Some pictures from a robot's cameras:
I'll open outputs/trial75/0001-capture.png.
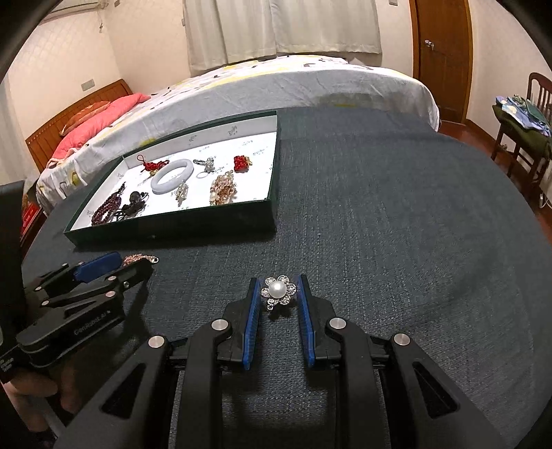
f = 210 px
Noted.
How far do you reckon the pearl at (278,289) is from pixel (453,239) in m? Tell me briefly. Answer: About 0.153 m apart.
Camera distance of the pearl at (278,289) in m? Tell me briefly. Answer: I'd say 0.123 m.
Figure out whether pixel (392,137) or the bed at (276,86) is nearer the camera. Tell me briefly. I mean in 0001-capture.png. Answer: Pixel (392,137) is nearer the lens.
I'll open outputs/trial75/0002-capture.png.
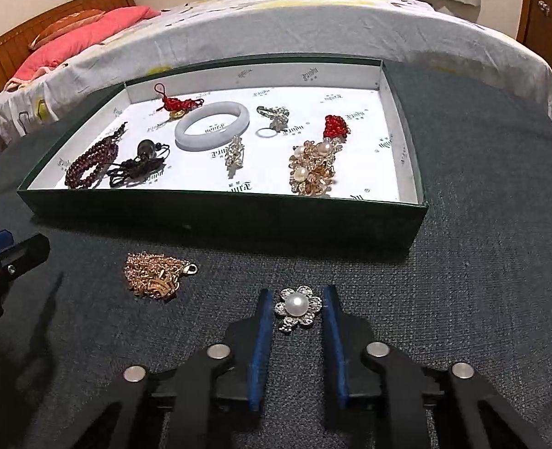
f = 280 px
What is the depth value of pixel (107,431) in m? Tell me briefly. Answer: 0.046 m or so.
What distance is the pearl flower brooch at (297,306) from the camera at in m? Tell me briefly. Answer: 0.121 m from the camera.
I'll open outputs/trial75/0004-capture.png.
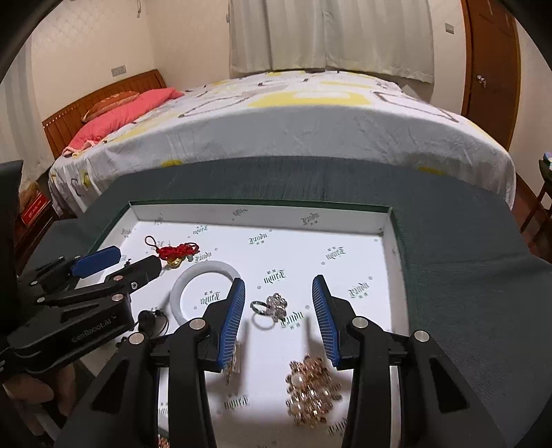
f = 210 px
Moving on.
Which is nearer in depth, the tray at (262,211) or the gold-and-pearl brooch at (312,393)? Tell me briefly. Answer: I'd say the gold-and-pearl brooch.
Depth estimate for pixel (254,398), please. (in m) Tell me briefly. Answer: 0.110 m, roughly.
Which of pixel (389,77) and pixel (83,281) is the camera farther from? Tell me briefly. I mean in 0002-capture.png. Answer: I think pixel (389,77).
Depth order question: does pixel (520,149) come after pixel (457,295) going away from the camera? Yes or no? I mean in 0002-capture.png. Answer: Yes.
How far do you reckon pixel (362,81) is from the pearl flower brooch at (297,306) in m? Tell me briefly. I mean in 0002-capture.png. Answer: I'd say 0.245 m.
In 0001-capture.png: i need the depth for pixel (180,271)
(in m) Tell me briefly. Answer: 0.163 m.
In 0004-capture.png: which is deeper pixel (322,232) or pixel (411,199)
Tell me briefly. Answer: Pixel (411,199) sits farther back.
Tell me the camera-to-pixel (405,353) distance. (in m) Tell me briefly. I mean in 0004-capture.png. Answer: Estimated at 0.063 m.
